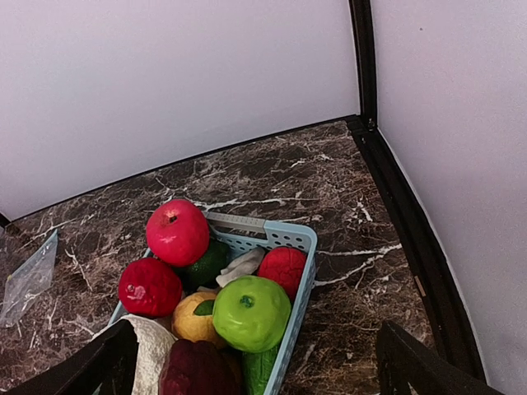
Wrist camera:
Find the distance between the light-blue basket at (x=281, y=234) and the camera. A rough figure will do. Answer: 32 cm.
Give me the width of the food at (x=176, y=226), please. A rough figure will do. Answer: 8 cm.
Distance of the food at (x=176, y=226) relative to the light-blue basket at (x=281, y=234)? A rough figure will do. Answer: 12 cm.
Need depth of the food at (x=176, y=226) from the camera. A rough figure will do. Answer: 30 cm.
